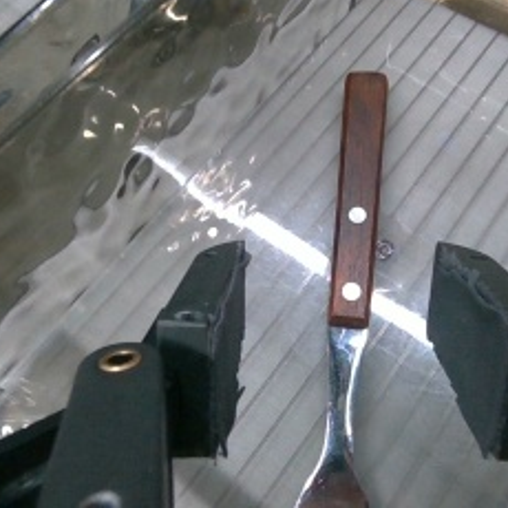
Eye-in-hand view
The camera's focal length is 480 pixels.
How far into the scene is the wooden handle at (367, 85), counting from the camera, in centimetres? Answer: 18.1 centimetres
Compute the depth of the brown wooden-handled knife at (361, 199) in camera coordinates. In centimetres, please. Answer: 16.6 centimetres
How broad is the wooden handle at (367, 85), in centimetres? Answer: 1.4 centimetres
